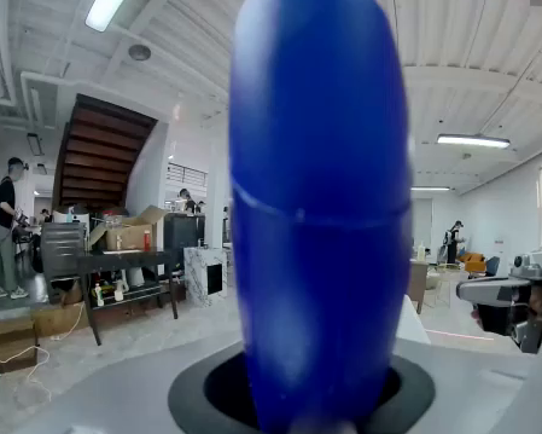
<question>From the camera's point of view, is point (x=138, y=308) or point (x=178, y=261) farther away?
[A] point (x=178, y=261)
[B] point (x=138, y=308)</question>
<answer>[A]</answer>
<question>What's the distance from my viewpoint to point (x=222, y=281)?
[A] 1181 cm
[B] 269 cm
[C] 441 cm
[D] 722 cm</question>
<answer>[B]</answer>
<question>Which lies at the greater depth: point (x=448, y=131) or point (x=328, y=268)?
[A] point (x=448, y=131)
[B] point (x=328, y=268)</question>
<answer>[A]</answer>
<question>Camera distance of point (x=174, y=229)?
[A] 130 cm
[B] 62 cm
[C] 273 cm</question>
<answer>[C]</answer>
